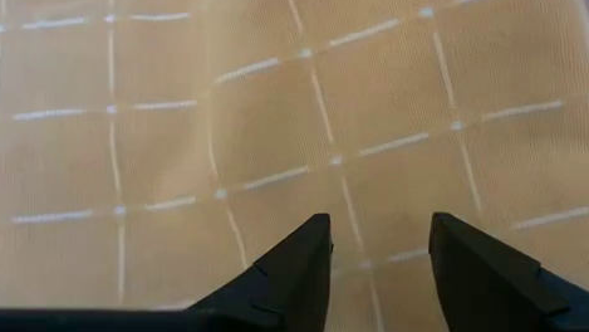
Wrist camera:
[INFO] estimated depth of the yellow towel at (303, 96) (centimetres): 14.6
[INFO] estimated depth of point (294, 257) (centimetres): 7.7
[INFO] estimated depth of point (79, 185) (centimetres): 17.1
